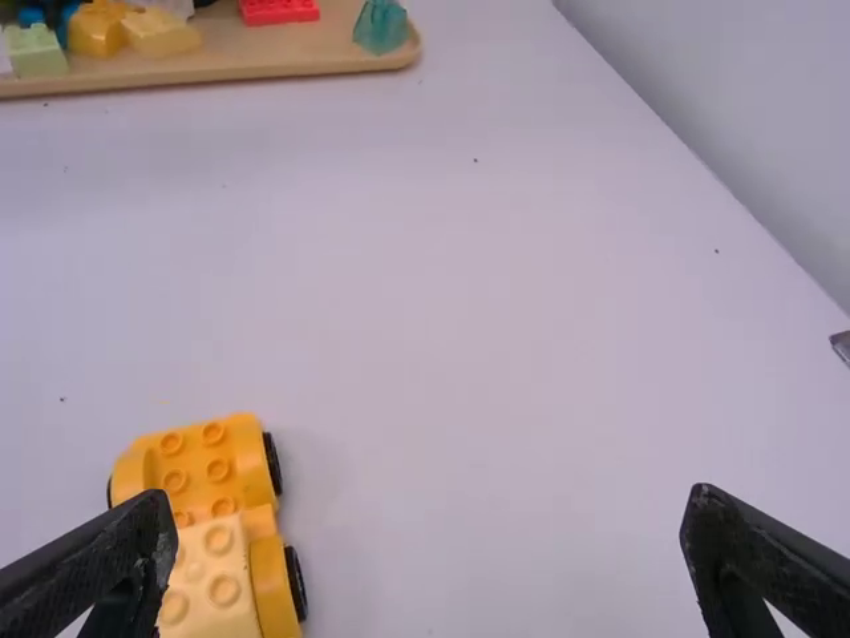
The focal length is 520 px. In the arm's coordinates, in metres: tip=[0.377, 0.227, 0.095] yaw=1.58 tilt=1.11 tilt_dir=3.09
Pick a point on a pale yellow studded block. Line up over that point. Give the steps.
Pale yellow studded block: pixel (207, 601)
Going straight down, the gripper lands at: (390, 623)
Gap right in the image ≈ -0.059 m
Gap up in the image ≈ 0.000 m
Image right, in the arm's axes = (cos(yaw), sin(yaw)) = (cos(1.58), sin(1.58)) = (-0.009, 1.000)
Image up, in the arm's axes = (-sin(yaw), cos(yaw)) = (-1.000, -0.009)
Move = gap right · image right + gap up · image up = -0.059 · (-0.009, 1.000) + 0.000 · (-1.000, -0.009) = (0.001, -0.059) m
Target = tip + move = (0.377, 0.227) + (0.001, -0.059) = (0.378, 0.168) m
Distance to move = √(0.001² + (-0.059)²) = 0.059 m
Already lined up (within 0.02 m)? 0.059 ≥ 0.02, so no
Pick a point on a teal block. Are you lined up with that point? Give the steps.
Teal block: pixel (381, 23)
Going straight down, the gripper lands at: (390, 623)
Gap right in the image ≈ -0.027 m
Gap up in the image ≈ 0.423 m
Image right, in the arm's axes = (cos(yaw), sin(yaw)) = (cos(1.58), sin(1.58)) = (-0.009, 1.000)
Image up, in the arm's axes = (-sin(yaw), cos(yaw)) = (-1.000, -0.009)
Move = gap right · image right + gap up · image up = -0.027 · (-0.009, 1.000) + 0.423 · (-1.000, -0.009) = (-0.423, -0.031) m
Target = tip + move = (0.377, 0.227) + (-0.423, -0.031) = (-0.046, 0.196) m
Distance to move = √((-0.423)² + (-0.031)²) = 0.424 m
Lined up (within 0.02 m)? 0.424 ≥ 0.02, so no
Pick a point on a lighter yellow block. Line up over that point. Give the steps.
Lighter yellow block: pixel (157, 33)
Going straight down, the gripper lands at: (390, 623)
Gap right in the image ≈ -0.194 m
Gap up in the image ≈ 0.379 m
Image right, in the arm's axes = (cos(yaw), sin(yaw)) = (cos(1.58), sin(1.58)) = (-0.009, 1.000)
Image up, in the arm's axes = (-sin(yaw), cos(yaw)) = (-1.000, -0.009)
Move = gap right · image right + gap up · image up = -0.194 · (-0.009, 1.000) + 0.379 · (-1.000, -0.009) = (-0.377, -0.197) m
Target = tip + move = (0.377, 0.227) + (-0.377, -0.197) = (0.000, 0.030) m
Distance to move = √((-0.377)² + (-0.197)²) = 0.425 m
Already lined up (within 0.02 m)? 0.425 ≥ 0.02, so no
